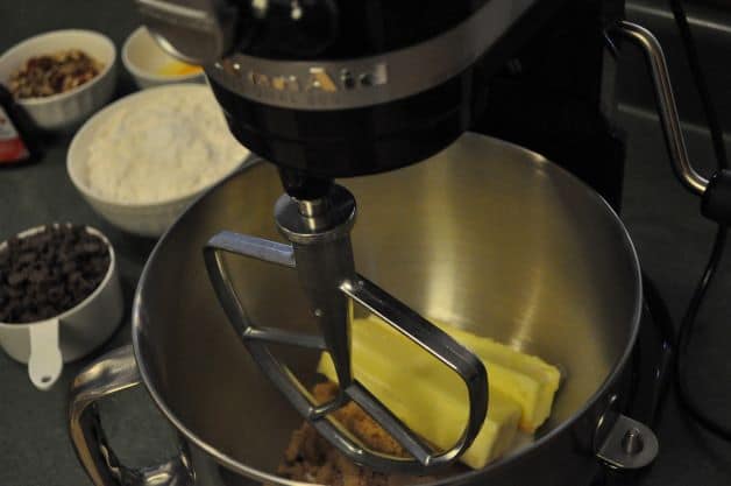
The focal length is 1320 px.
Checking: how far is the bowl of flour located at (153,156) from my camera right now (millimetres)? Approx. 1020mm
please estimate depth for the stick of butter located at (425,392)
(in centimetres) Approx. 79.6cm
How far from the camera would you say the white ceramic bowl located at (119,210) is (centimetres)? Approx. 95.6cm
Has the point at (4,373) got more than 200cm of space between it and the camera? No
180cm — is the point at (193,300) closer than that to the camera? Yes
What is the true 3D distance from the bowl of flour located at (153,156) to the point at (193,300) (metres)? Approx. 0.242m
